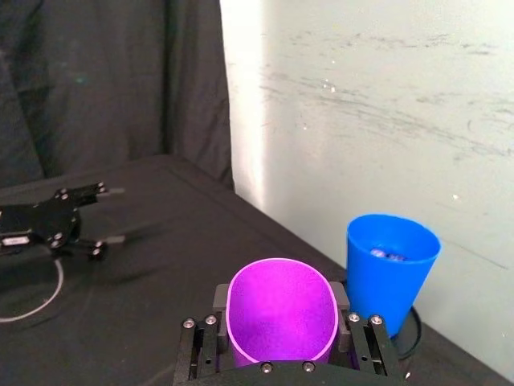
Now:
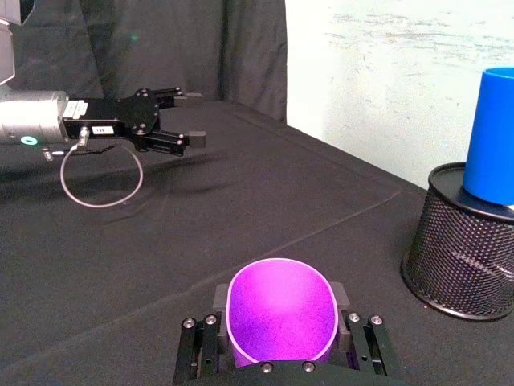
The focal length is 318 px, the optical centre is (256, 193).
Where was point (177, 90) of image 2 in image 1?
[100, 186]
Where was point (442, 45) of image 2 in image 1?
[364, 114]
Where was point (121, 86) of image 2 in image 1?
[57, 148]
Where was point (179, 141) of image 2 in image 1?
[96, 251]
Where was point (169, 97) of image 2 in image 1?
[90, 195]
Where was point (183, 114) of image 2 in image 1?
[124, 174]
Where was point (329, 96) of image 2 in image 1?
[273, 145]
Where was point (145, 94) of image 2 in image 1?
[65, 195]
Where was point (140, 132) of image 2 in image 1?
[54, 244]
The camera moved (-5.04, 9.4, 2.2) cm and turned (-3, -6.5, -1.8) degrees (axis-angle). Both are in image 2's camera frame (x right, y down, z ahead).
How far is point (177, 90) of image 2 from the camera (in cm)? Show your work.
In image 1: (100, 186)
Lens distortion: small
Corrected for the turn = (100, 186) rotated by (3, 6.5, 1.8) degrees = (143, 166)
Parallax in y = 166 - 90 = 76 px
Pixels from centre = 166 - 193 = -27 px
Depth = (focal length * move down - pixels from centre * move ahead) / parallax = (318 * 9.4 - (-27) * 2.2) / 76 = (2989.2 - (-59.4)) / 76 = 3048.6 / 76 = 40.1 cm
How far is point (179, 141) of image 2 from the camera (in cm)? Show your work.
In image 1: (96, 251)
Lens distortion: small
Corrected for the turn = (96, 251) rotated by (3, 6.5, 1.8) degrees = (139, 227)
Parallax in y = 227 - 141 = 86 px
Pixels from centre = 227 - 193 = 34 px
Depth = (focal length * move down - pixels from centre * move ahead) / parallax = (318 * 9.4 - 34 * 2.2) / 86 = (2989.2 - 74.8) / 86 = 2914.4 / 86 = 33.9 cm
